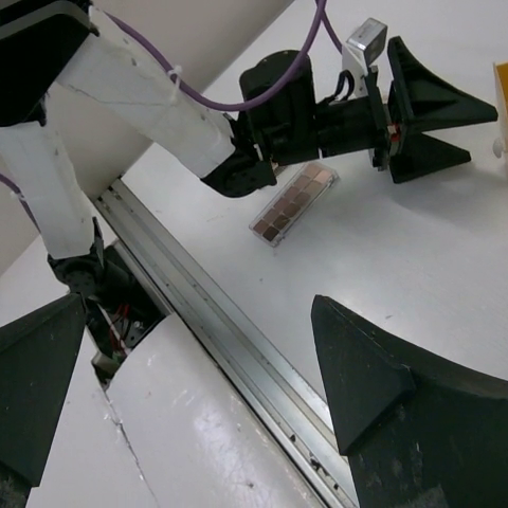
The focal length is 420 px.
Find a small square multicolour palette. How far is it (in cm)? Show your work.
Pixel: (314, 179)
Endpoints: (260, 238), (325, 167)
Span in pixels = √((325 − 260)² + (238 − 167)²) = 96 px
Real span ≈ 13.0 cm
Depth = focal length × real span ÷ span in pixels = 420 × 13.0 ÷ 96 = 56.9 cm
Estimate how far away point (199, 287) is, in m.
0.580
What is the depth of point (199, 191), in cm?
67.2
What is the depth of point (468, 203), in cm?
44.2
